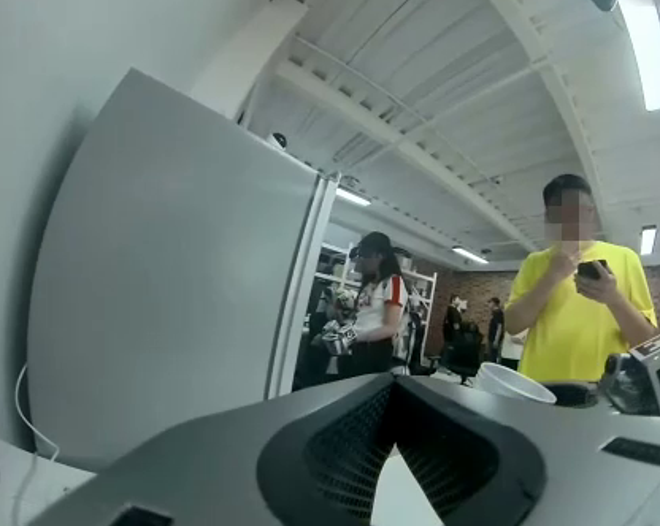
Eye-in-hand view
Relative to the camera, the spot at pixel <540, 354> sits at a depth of 60 cm.
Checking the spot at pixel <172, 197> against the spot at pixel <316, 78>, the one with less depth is the spot at pixel <172, 197>.
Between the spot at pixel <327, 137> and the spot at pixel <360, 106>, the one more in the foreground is the spot at pixel <360, 106>.
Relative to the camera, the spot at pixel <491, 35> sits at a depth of 91 cm.
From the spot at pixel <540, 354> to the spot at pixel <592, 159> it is 206 cm.
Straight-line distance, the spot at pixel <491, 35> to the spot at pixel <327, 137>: 196 cm.
